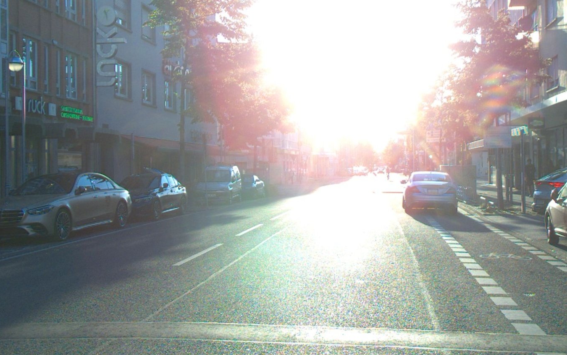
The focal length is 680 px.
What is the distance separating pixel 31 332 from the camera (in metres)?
7.14

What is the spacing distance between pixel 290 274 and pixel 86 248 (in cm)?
696

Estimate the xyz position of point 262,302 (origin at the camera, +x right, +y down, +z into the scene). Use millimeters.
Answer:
(-251, 1431, 8265)

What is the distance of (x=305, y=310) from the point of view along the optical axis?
7.61m

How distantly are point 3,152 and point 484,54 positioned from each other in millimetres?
16425

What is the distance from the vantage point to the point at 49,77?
956 inches

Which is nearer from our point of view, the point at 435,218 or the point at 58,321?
the point at 58,321

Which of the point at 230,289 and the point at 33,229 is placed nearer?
the point at 230,289

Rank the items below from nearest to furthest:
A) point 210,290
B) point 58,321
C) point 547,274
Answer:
1. point 58,321
2. point 210,290
3. point 547,274

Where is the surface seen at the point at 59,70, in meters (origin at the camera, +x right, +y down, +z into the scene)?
(-8.15, -3.71, 24.99)

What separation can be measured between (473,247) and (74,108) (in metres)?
16.8

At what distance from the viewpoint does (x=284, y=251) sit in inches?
525

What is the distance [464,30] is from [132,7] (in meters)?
15.5

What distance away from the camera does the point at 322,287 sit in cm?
948

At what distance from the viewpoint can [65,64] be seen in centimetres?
2514

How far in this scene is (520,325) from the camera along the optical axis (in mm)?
7080

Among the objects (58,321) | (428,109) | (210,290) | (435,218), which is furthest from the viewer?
(428,109)

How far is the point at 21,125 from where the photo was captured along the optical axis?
22.1m

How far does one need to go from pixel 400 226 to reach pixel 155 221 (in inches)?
293

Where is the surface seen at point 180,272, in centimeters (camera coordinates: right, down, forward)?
(-163, 144, 1094)

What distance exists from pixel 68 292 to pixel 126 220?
9359 mm

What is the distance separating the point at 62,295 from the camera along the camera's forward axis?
30.8 ft

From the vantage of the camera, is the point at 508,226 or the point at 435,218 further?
the point at 435,218
